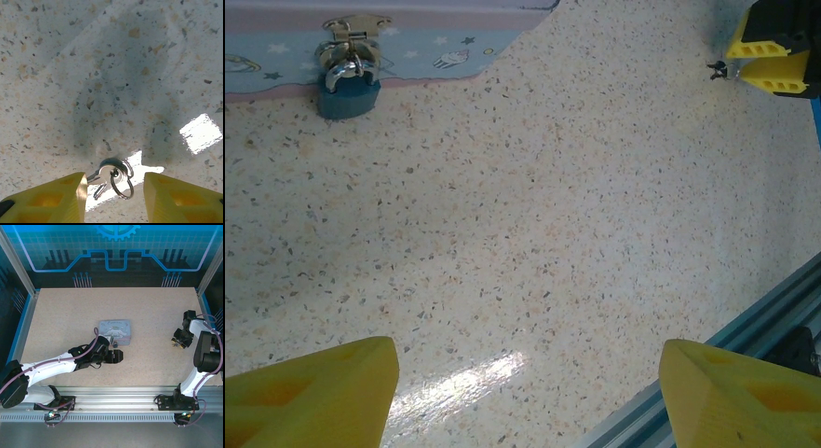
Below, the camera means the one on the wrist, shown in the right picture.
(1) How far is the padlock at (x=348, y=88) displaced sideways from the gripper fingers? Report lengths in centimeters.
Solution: 7.7 cm left
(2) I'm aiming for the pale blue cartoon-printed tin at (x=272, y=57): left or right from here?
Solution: Left
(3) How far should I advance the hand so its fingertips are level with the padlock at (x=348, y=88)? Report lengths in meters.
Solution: Around 0.092 m
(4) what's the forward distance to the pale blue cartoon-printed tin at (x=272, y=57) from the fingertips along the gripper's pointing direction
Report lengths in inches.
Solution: Around 2.7 in
